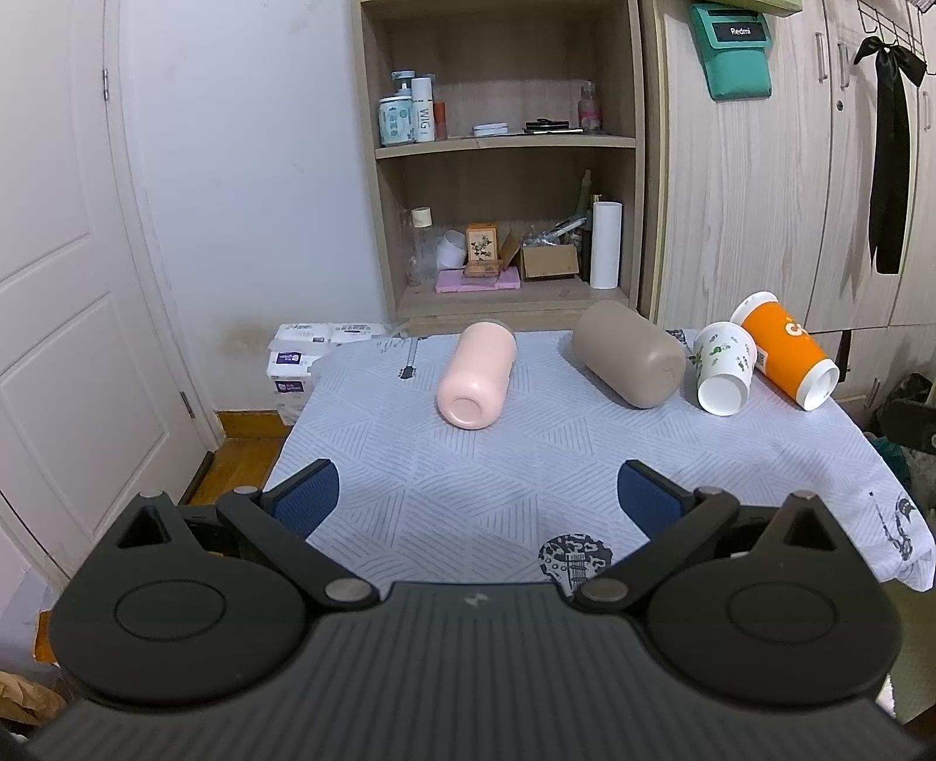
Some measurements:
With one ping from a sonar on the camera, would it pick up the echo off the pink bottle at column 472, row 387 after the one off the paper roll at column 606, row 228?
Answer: no
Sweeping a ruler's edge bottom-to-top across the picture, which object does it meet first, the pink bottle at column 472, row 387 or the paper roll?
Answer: the pink bottle
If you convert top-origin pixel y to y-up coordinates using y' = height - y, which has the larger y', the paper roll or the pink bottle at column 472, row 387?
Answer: the paper roll
